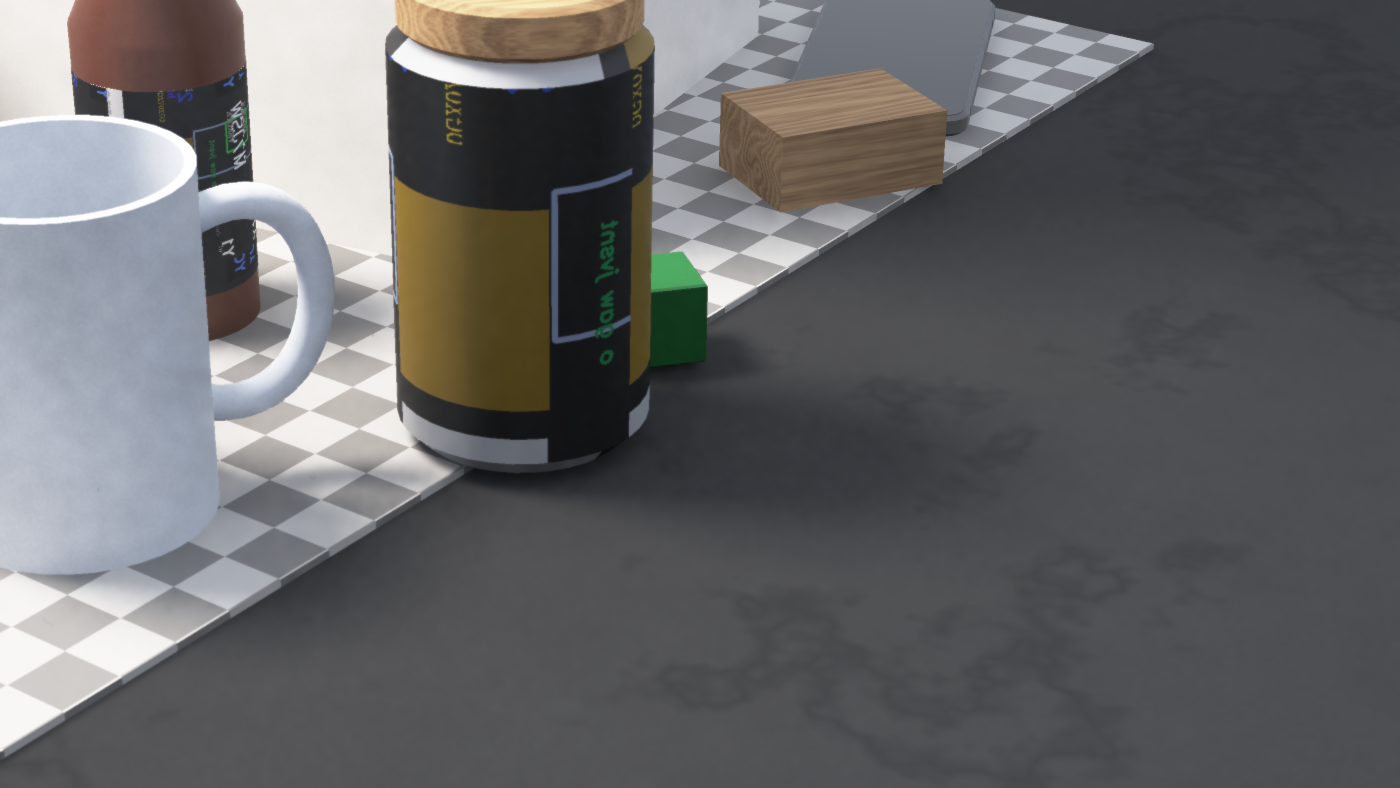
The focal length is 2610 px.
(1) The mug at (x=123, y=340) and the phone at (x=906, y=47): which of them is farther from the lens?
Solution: phone
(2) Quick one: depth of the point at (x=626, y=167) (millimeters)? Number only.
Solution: 699
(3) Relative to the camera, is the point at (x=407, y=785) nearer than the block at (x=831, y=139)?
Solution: yes
